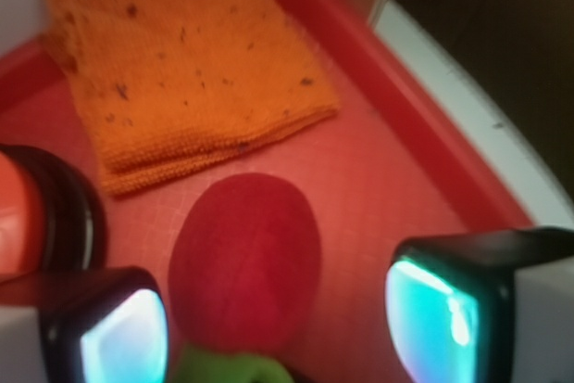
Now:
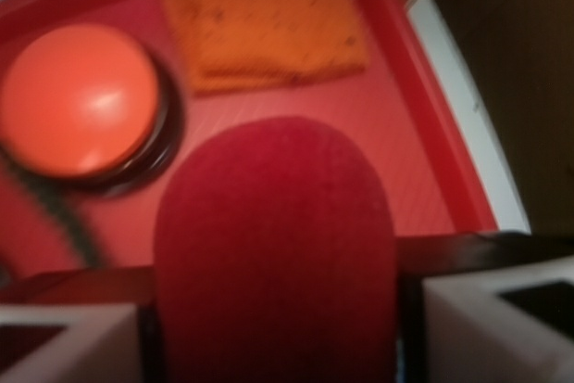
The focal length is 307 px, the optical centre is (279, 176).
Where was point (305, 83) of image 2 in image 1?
[260, 149]
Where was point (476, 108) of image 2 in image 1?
[498, 127]
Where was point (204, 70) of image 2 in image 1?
[112, 164]
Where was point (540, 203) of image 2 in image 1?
out of view
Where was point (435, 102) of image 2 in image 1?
[443, 133]
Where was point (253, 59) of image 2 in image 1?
[176, 136]
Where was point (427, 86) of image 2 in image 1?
[425, 114]
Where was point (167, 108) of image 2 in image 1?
[65, 229]
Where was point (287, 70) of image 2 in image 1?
[227, 138]
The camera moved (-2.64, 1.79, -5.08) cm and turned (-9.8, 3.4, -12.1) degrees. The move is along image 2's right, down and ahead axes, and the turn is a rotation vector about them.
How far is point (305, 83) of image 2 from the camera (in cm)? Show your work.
In image 1: (260, 149)
Lens distortion: small
With the camera's turn undone = (260, 149) rotated by (9.8, -3.4, 12.1) degrees = (253, 89)
Disparity in x = 253 - 305 = -52 px
Pixels from centre = 253 - 279 = -26 px
Depth = (focal length * move right - pixels from centre * move ahead) / disparity = (307 * (-2.64) - (-26) * (-5.08)) / (-52) = (-810.48 - 132.08) / (-52) = -942.56 / (-52) = 18.1 cm
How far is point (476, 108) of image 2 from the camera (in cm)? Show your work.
In image 1: (498, 127)
Lens distortion: too large to triangulate
Depth by eye ~ 20.2 cm
